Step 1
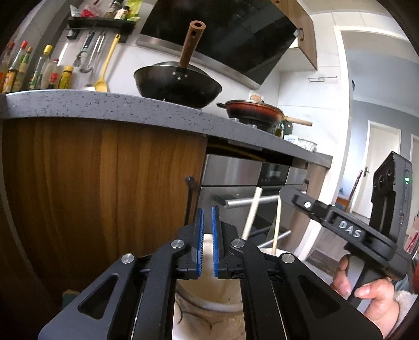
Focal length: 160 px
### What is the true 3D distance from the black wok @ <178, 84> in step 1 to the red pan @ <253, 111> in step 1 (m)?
approx. 0.396 m

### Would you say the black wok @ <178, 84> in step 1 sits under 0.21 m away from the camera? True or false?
false

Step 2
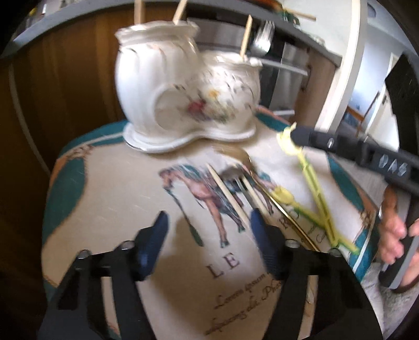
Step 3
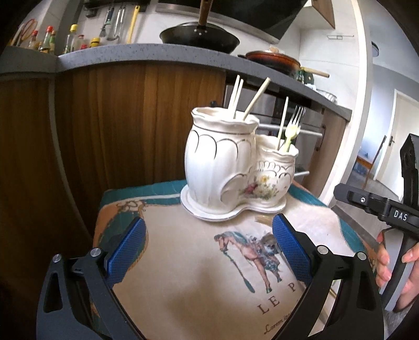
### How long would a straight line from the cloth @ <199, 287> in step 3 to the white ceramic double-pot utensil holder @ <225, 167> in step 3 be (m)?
approx. 0.138 m

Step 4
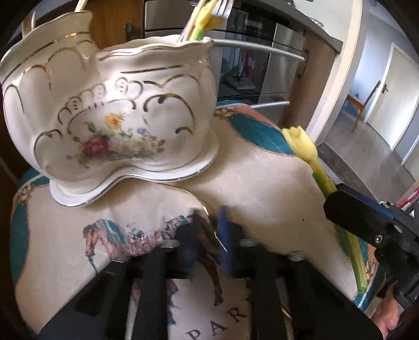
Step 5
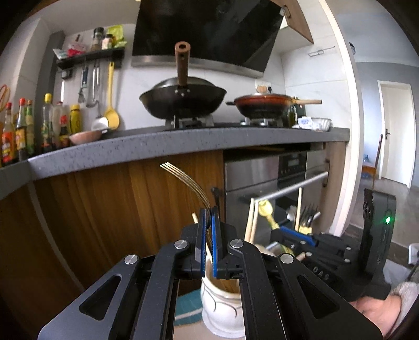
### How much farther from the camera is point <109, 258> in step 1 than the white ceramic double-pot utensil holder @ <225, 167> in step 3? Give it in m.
0.105 m

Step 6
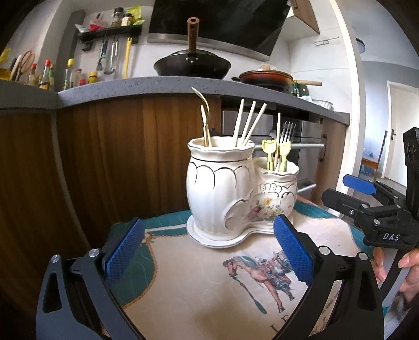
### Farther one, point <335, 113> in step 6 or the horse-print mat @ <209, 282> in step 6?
point <335, 113> in step 6

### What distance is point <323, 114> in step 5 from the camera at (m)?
approx. 0.937 m

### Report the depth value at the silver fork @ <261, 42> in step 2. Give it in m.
approx. 0.154 m

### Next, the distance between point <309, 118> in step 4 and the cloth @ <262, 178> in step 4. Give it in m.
approx. 1.088 m

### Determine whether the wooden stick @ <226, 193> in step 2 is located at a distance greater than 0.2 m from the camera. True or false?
false

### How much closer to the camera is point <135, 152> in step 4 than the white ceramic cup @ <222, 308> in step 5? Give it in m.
0.021 m

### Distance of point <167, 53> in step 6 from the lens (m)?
approx. 0.766 m

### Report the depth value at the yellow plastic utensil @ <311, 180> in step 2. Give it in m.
approx. 0.149 m

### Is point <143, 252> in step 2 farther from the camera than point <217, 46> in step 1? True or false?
false

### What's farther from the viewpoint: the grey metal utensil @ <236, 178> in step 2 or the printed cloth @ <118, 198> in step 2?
the grey metal utensil

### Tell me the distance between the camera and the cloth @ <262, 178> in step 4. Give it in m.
approx. 0.159 m

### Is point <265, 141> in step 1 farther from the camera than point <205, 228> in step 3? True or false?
true

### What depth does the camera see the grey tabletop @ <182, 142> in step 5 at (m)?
approx. 0.304 m

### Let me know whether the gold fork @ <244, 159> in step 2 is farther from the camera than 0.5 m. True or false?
false

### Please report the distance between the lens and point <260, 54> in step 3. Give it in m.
approx. 0.629 m

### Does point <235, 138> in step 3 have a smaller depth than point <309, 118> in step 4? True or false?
true

